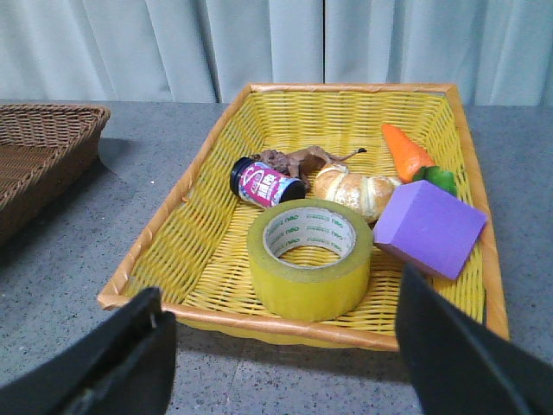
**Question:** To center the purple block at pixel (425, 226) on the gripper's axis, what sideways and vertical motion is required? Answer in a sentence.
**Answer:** The gripper should go 11.6 cm to the right and 7.0 cm down.

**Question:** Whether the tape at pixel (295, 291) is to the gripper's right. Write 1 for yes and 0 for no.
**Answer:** 1

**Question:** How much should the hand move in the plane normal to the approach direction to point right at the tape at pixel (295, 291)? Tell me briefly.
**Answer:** Go 1.2 cm to the right and 11.7 cm down.

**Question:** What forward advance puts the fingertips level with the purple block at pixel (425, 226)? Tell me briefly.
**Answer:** Approximately 21.3 cm.

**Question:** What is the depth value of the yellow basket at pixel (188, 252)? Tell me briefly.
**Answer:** 41.0 cm, roughly.

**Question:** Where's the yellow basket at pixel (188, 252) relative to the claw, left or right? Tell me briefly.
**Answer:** left

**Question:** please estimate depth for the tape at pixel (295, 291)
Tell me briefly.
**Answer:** Around 33.7 cm.

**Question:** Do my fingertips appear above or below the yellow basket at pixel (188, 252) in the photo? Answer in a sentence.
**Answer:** In the photo, the fingertips are below the yellow basket at pixel (188, 252).

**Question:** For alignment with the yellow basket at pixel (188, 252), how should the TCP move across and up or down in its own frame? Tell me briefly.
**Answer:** It's 8.7 cm to the left and 12.3 cm down.

